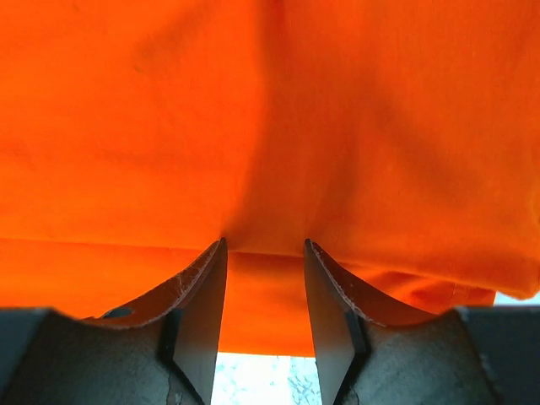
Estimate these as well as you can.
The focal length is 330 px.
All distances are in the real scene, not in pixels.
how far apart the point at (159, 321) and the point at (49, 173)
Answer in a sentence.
Going straight from the point at (159, 321) to the point at (49, 173) covers 11.6 centimeters.
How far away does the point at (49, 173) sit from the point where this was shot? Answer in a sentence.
The estimated depth of the point at (49, 173) from the camera is 14.4 centimeters.
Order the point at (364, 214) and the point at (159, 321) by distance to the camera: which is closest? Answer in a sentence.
Of the point at (364, 214) and the point at (159, 321), the shallower in depth is the point at (159, 321).
